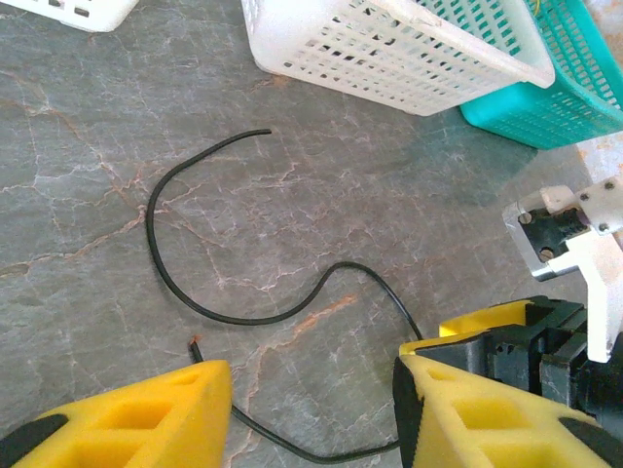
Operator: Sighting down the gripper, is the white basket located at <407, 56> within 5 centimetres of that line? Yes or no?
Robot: No.
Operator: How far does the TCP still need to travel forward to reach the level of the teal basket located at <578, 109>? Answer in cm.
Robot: 33.5
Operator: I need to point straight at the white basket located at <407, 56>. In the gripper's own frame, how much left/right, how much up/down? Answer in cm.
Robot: 6.3 right / 6.9 up
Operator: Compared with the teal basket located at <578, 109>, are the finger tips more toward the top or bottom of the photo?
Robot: Bottom.
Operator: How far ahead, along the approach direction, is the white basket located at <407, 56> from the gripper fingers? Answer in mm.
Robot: 213
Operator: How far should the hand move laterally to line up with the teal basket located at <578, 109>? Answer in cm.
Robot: 26.8 right
